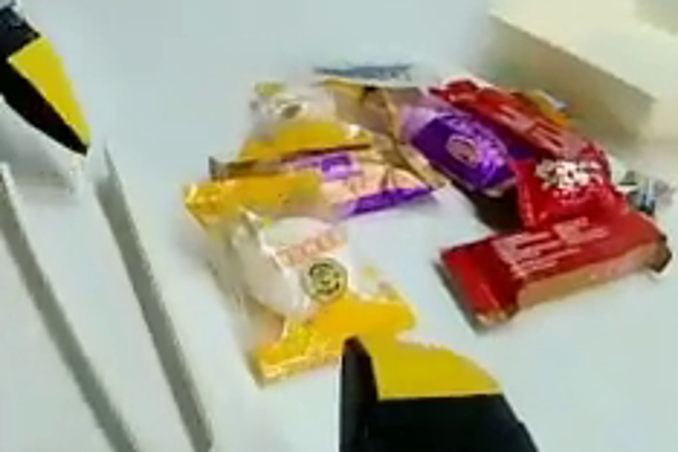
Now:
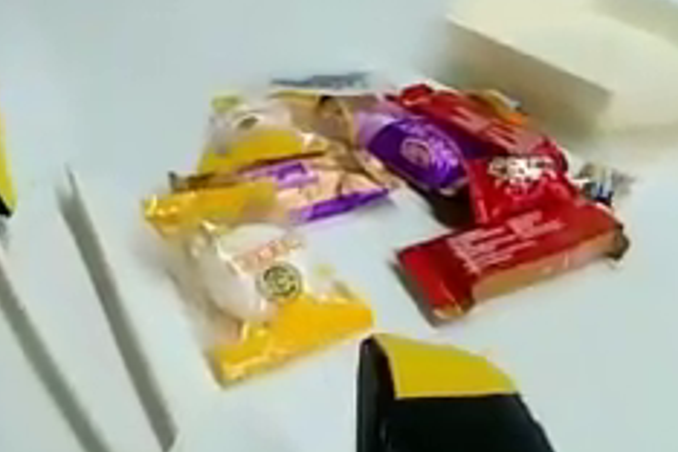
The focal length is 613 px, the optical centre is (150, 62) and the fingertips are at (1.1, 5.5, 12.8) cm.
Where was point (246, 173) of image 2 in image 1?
[289, 162]
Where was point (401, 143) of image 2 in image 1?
[447, 139]
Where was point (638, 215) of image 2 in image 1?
out of view
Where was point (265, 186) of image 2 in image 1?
[308, 178]
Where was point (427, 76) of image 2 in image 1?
[471, 72]
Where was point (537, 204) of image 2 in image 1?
[583, 209]
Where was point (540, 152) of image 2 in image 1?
[586, 156]
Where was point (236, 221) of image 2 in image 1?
[279, 213]
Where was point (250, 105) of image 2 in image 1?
[294, 93]
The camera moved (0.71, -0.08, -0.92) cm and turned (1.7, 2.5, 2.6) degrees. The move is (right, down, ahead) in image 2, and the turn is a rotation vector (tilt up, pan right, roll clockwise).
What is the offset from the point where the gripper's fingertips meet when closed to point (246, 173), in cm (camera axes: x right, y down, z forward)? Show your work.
Same point in image 1: (289, 162)
Lens distortion: too large to triangulate
Depth by eye ≈ 22.8 cm
Right of the camera = (x - centre x) * depth / focal length = (246 - 150) * 22.8 / 613 = 3.6 cm
Down from the camera = (y - centre y) * depth / focal length = (173 - 62) * 22.8 / 613 = 4.1 cm
Offset = (right, down, depth) - fingertips = (3.6, 4.1, 22.8) - (1.1, 5.5, 12.8) = (2.5, -1.4, 10.0) cm
Between the fingers? no
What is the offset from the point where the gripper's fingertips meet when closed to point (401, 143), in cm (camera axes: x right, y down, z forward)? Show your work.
Same point in image 1: (447, 139)
Lens distortion: too large to triangulate
Depth by eye ≈ 23.9 cm
Right of the camera ≈ 10.5 cm
Down from the camera ≈ 3.4 cm
Offset = (right, down, depth) - fingertips = (10.5, 3.4, 23.9) - (1.1, 5.5, 12.8) = (9.4, -2.1, 11.1) cm
Between the fingers? no
